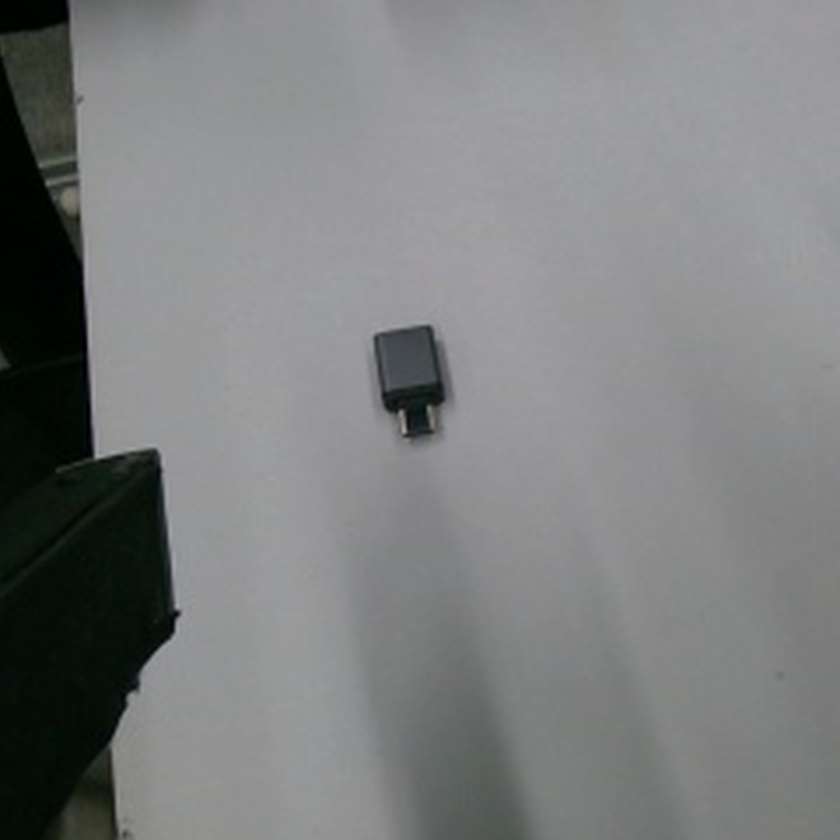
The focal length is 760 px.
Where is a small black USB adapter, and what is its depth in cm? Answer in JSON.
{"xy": [414, 393], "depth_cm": 17.4}
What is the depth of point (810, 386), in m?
0.178
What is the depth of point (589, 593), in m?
0.160
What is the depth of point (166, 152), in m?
0.220
